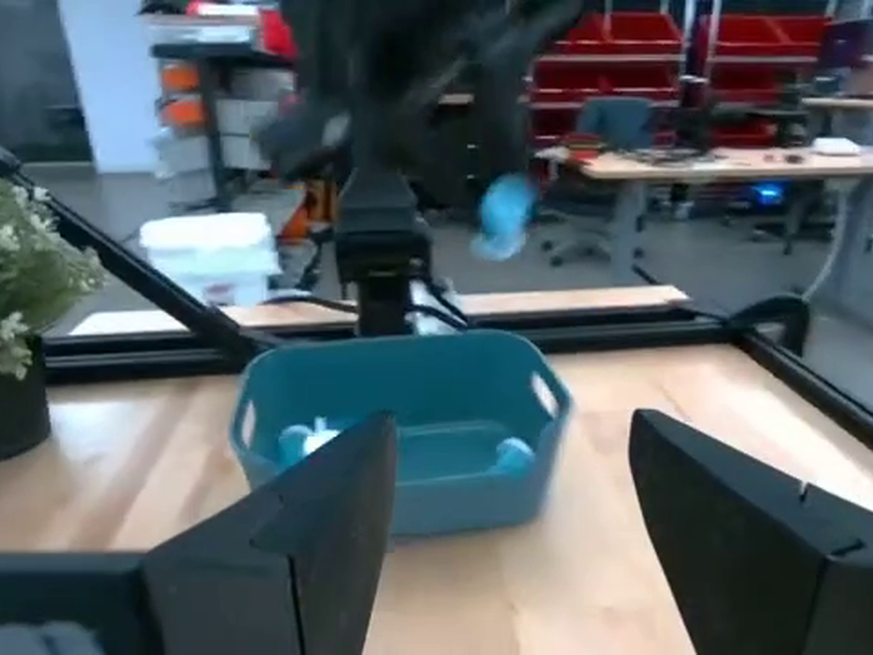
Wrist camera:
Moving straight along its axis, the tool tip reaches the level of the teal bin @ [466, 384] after 13 in.
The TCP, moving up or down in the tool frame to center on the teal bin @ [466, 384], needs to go 6 in down.
